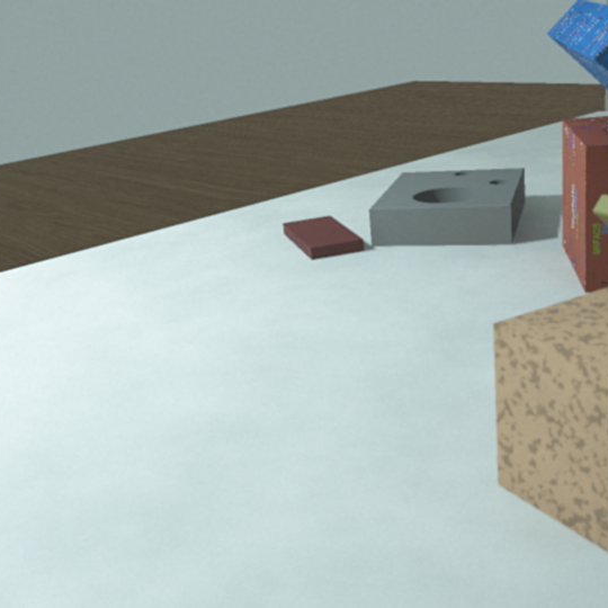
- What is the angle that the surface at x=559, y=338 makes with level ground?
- 0 degrees
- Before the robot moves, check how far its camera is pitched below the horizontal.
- 19 degrees
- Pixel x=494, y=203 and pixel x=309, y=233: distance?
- 107 millimetres
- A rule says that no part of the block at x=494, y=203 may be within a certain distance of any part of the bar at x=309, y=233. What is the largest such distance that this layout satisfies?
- 7 millimetres
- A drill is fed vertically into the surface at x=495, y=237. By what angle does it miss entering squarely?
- 90 degrees
